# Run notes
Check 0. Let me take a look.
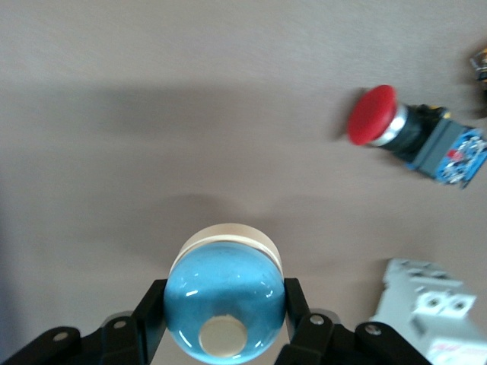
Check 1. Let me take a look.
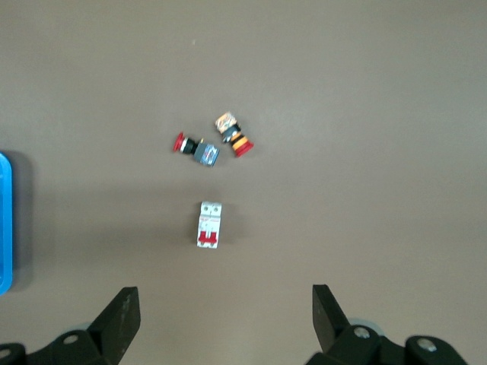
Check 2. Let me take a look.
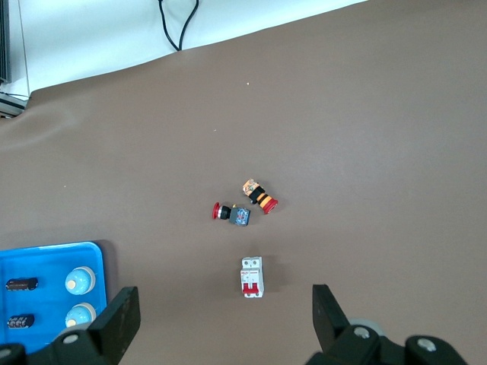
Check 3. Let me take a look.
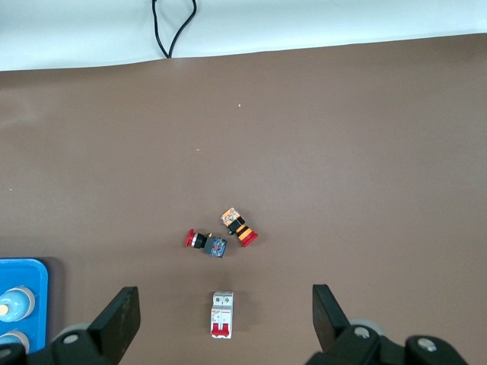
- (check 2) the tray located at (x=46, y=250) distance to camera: 69.9 centimetres
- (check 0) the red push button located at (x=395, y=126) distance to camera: 16.6 centimetres
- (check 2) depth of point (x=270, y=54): 65.5 centimetres
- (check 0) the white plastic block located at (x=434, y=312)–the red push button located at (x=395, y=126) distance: 12.6 centimetres
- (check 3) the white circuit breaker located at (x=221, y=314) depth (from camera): 52.4 centimetres
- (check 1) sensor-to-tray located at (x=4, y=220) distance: 50.4 centimetres
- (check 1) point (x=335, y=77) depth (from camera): 55.2 centimetres
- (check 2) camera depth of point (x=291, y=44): 64.8 centimetres
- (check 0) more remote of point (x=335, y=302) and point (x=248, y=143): Point (x=335, y=302)
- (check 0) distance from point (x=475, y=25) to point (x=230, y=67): 15.0 centimetres
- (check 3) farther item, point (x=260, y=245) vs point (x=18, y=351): Point (x=260, y=245)
